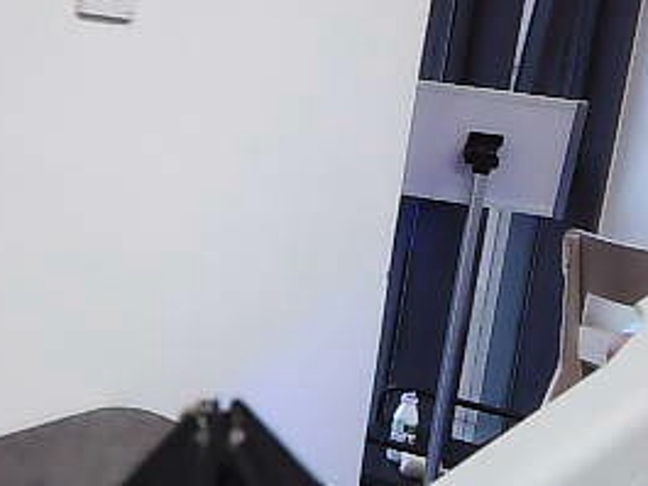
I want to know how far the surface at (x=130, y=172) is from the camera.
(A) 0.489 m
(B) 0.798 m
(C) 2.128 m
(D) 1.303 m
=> (D)
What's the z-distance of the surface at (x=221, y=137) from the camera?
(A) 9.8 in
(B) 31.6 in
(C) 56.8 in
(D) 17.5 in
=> (C)
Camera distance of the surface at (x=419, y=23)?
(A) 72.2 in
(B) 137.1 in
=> (A)
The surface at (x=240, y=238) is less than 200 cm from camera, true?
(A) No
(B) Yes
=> (B)
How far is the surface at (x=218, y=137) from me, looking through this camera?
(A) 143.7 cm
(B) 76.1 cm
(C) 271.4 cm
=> (A)
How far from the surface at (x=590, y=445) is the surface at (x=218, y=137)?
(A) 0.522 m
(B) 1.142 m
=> (B)
